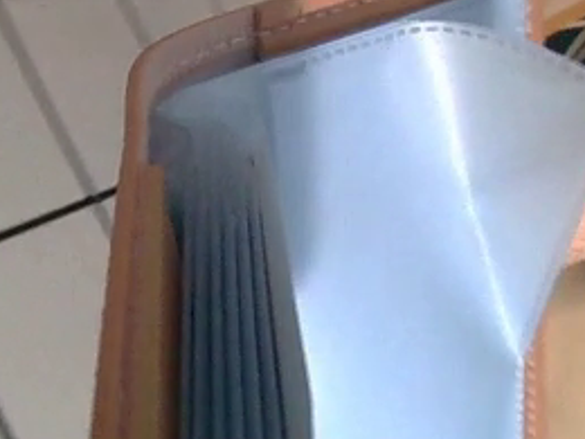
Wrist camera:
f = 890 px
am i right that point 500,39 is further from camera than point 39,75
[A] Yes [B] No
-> [B] No
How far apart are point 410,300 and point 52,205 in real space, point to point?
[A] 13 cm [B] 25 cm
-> [B] 25 cm
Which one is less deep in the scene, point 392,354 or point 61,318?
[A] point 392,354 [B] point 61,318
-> [A] point 392,354
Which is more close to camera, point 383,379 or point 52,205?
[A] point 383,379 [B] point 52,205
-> [A] point 383,379
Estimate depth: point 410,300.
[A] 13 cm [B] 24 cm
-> [A] 13 cm
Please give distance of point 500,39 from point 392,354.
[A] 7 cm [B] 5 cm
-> [B] 5 cm
